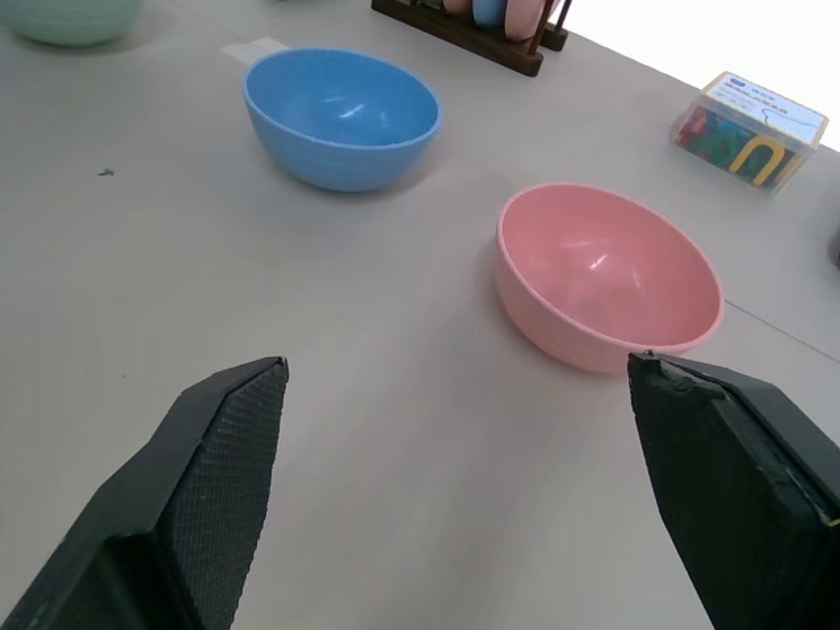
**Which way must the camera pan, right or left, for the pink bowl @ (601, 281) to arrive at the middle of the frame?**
right

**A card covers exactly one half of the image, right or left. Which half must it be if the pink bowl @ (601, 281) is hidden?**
right

